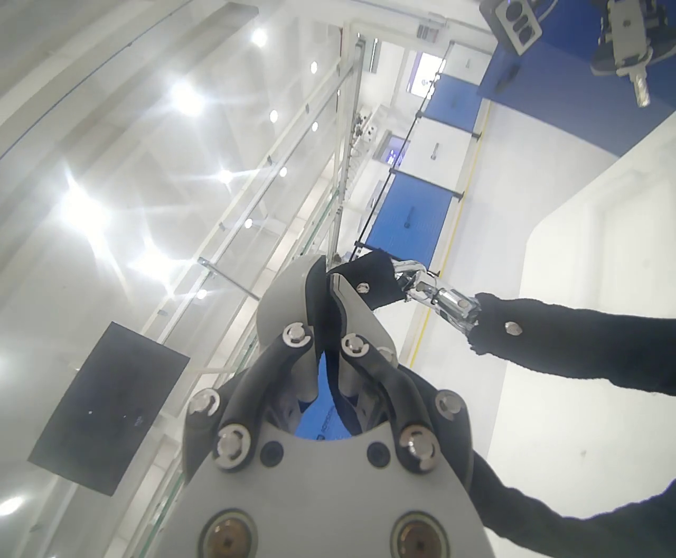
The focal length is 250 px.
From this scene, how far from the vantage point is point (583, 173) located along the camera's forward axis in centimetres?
154.2

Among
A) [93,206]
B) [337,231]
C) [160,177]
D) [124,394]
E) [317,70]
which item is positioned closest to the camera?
[124,394]

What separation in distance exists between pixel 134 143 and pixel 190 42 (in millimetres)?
1622

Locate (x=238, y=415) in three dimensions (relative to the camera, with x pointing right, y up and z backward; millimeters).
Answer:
(-25, -37, -67)

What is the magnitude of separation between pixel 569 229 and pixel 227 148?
4864 mm

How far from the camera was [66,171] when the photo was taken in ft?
8.631

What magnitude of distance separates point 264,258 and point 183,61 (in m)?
3.633

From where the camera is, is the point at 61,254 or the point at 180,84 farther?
the point at 180,84

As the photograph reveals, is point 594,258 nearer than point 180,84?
Yes

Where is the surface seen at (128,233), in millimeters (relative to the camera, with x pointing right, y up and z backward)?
(-2783, 628, -3381)

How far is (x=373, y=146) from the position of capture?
5.790 m

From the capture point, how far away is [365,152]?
590.0 cm

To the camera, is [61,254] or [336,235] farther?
[336,235]

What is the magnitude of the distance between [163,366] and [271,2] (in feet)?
18.963

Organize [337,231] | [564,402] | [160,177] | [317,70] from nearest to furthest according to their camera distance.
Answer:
1. [564,402]
2. [160,177]
3. [317,70]
4. [337,231]

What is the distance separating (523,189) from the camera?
7.674 feet

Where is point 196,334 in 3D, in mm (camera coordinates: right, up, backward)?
(-2493, -1057, -4695)

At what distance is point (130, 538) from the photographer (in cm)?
332.6

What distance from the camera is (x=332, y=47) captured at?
17.866ft

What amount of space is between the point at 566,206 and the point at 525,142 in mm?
3090

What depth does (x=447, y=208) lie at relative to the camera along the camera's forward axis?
3719mm

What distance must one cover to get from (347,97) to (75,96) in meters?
5.012

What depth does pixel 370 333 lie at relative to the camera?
0.337ft
